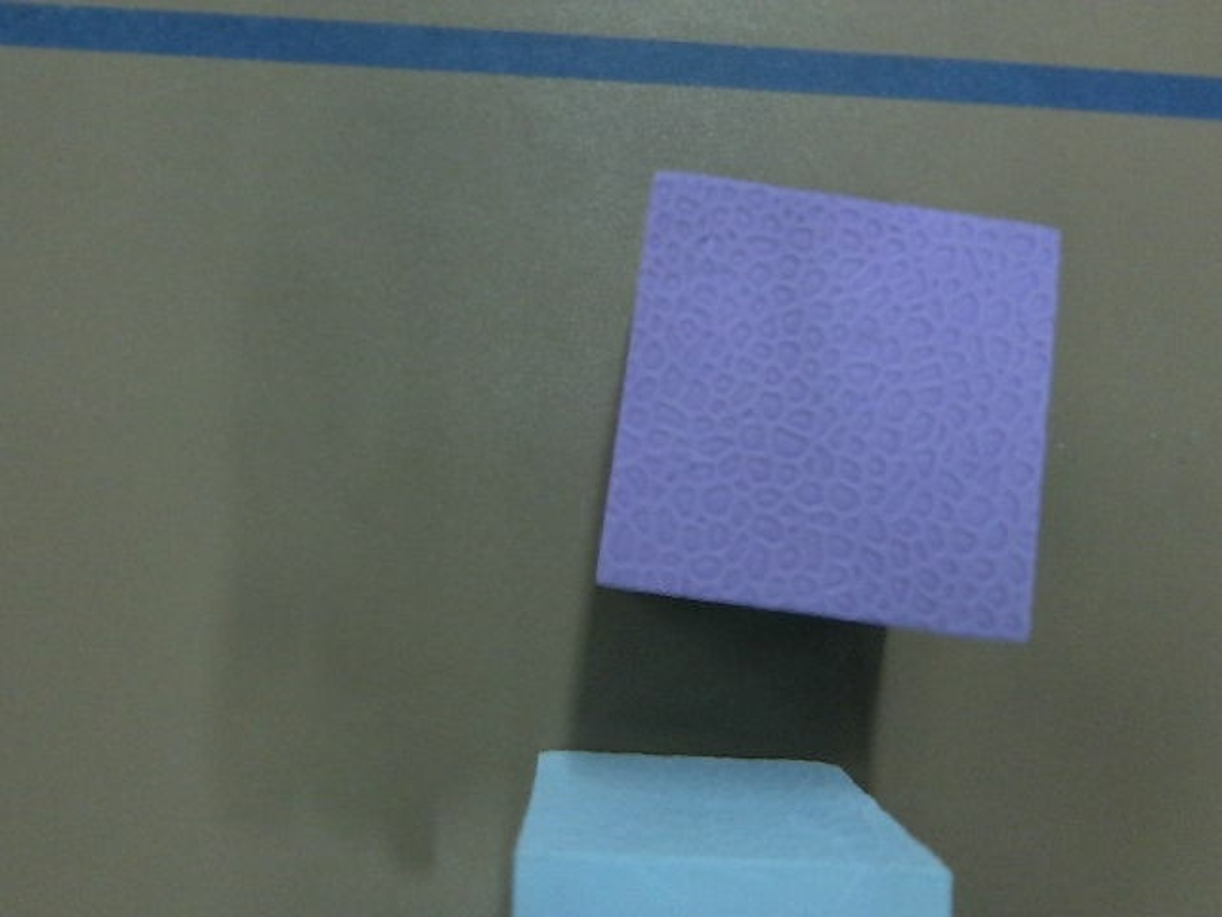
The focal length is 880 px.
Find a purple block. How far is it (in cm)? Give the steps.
Pixel: (829, 440)
Edge pixels: (627, 377), (1043, 435)
Size in pixels = sqrt((1043 - 627)**2 + (435 - 377)**2) = 420 px
Actual size ~ 6.0 cm
Depth = focal length * actual size / size in pixels = 880 * 6.0 / 420 = 12.6 cm
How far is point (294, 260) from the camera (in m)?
0.187
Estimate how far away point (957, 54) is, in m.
0.196
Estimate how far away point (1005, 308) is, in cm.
12.7
